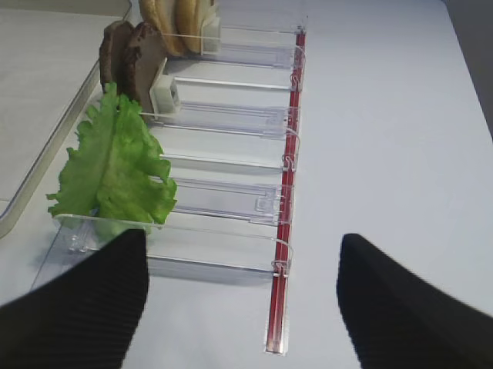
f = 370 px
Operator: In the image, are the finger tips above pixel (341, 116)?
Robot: No.
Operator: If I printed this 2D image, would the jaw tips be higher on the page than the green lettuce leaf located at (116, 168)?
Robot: No.
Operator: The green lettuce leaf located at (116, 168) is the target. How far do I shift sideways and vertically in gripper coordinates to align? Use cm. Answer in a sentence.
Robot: Move the gripper 9.8 cm to the left and 3.4 cm down.
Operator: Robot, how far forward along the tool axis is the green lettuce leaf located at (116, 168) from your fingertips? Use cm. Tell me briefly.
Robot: About 16.1 cm along the axis.
